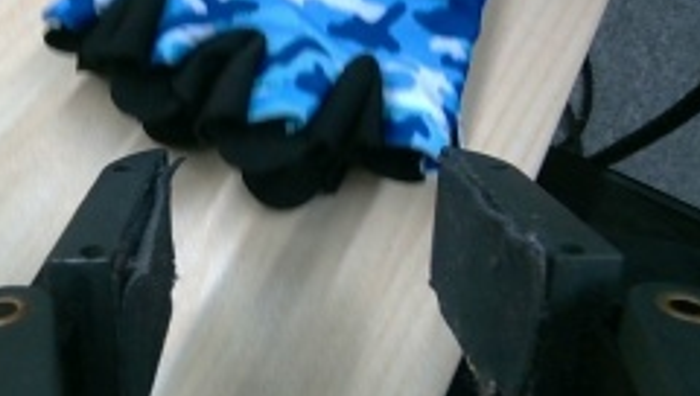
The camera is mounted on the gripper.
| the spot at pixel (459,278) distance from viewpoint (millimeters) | 88 |
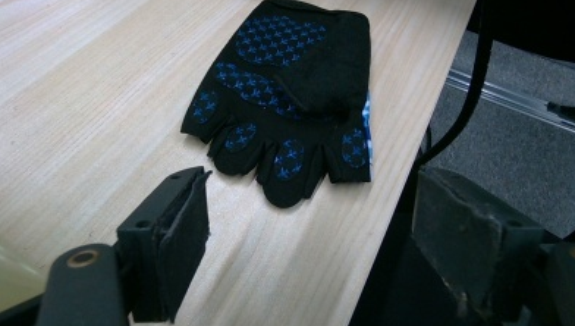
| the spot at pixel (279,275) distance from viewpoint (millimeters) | 125 |
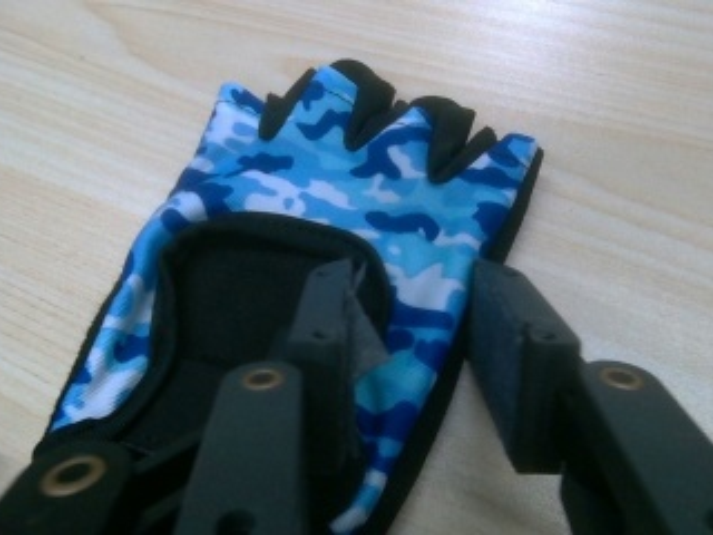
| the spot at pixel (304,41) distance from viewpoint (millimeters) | 159 |
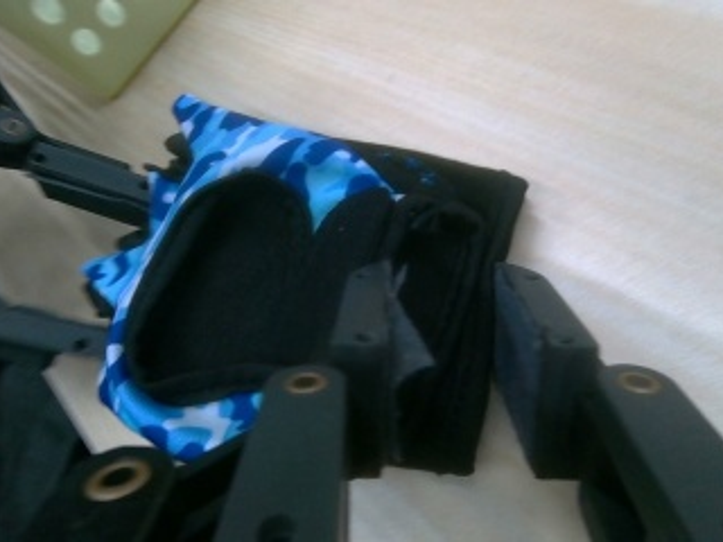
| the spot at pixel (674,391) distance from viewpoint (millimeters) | 62 |
